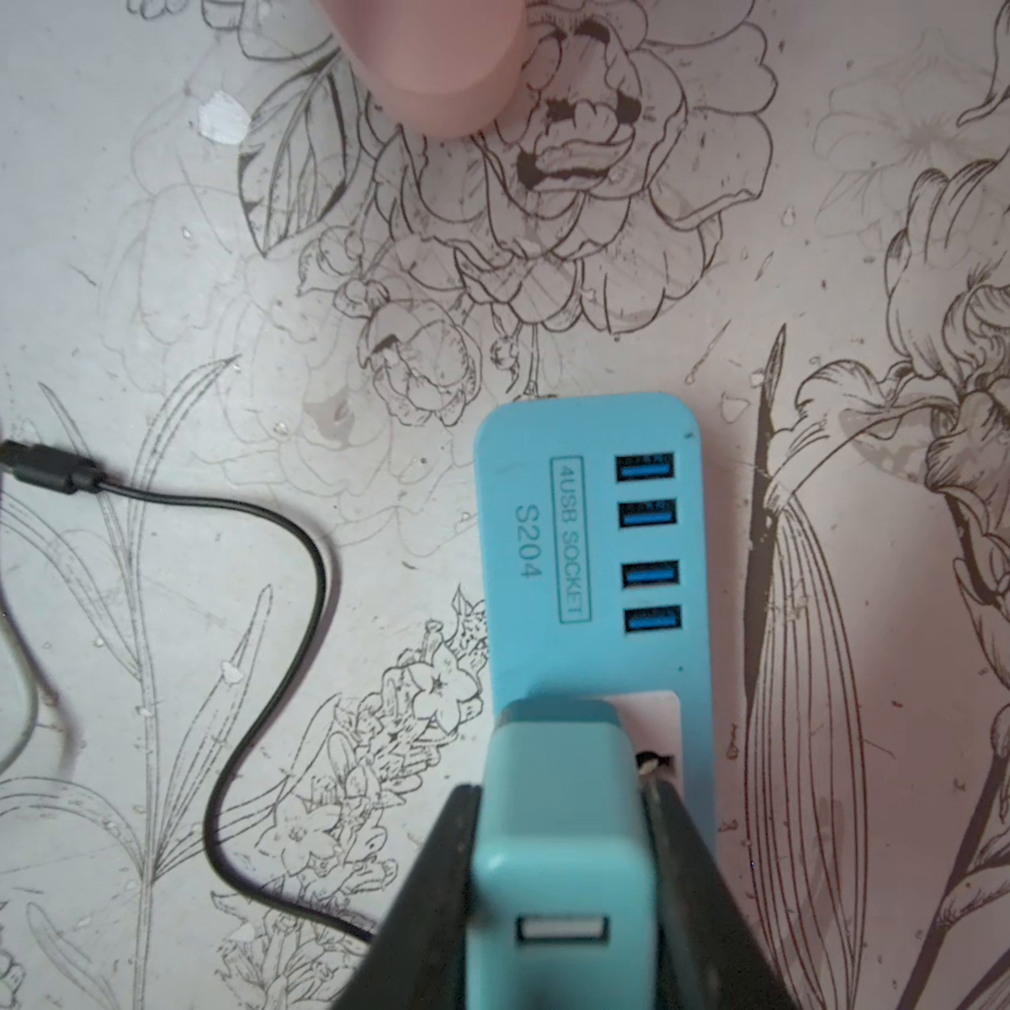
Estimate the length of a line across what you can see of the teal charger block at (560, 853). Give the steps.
Real size ≈ 2.3 cm
Edges: (473, 853), (651, 853)
Apparent size = 651 - 473 = 178 px
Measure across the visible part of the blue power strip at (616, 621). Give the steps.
Real size ≈ 4.7 cm
Edges: (488, 629), (708, 617)
Apparent size = sqrt((708 - 488)^2 + (629 - 617)^2) = 220 px
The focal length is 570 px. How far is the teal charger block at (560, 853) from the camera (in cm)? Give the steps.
Depth = focal length * real size / apparent size = 570 * 2.3 / 178 = 7.4 cm
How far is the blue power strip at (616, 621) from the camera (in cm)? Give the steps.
Depth = focal length * real size / apparent size = 570 * 4.7 / 220 = 12.2 cm
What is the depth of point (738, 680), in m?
0.158
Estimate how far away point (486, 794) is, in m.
0.085
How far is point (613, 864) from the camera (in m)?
0.073
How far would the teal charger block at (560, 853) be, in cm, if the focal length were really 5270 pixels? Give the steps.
Depth = focal length * real size / apparent size = 5270 * 2.3 / 178 = 68.1 cm
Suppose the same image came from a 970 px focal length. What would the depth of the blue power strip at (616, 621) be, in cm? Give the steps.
Depth = focal length * real size / apparent size = 970 * 4.7 / 220 = 20.7 cm
